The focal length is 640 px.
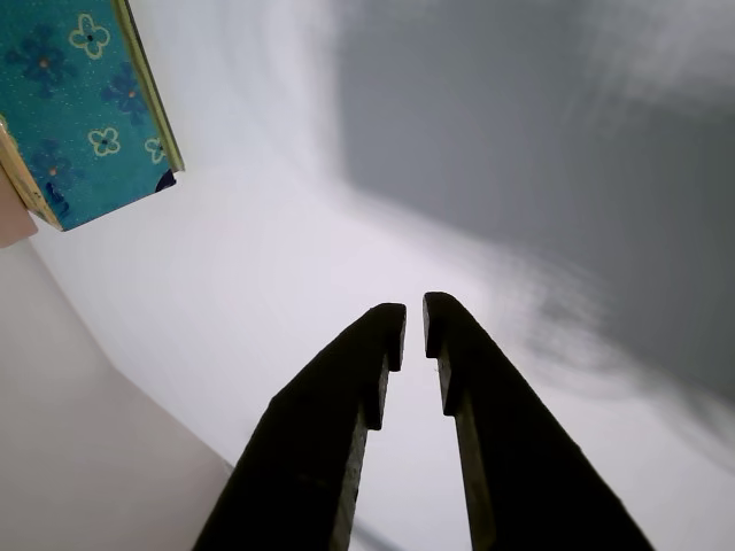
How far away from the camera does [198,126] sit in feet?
0.709

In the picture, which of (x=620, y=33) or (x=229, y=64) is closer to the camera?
(x=620, y=33)

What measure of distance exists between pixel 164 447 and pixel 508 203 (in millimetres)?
645

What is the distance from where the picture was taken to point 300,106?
182mm

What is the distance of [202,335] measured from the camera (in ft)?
1.037

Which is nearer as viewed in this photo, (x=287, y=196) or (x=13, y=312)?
(x=287, y=196)

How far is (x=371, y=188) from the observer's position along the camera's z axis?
18.3 cm

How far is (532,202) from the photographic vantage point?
0.511 feet

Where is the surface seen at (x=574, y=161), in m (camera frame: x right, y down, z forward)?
(0.039, -0.026, 0.145)

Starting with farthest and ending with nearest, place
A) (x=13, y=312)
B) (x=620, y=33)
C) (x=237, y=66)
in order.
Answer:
(x=13, y=312) > (x=237, y=66) > (x=620, y=33)

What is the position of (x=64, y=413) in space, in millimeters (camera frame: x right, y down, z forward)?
(-386, 158, 581)

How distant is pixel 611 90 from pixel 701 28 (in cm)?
2.8

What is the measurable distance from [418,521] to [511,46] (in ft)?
0.695

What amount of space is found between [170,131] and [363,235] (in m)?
0.096

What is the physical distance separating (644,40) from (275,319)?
0.184 meters

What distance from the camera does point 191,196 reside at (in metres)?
0.242

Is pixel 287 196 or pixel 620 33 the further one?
pixel 287 196

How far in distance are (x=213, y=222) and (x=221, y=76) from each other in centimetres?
6.6

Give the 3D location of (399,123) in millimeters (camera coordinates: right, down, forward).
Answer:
(-4, -40, 166)

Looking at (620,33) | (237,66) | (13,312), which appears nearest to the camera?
(620,33)

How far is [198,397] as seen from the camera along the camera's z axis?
1.291 feet

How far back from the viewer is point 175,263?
28.4 centimetres

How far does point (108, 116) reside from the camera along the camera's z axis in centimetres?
19.3
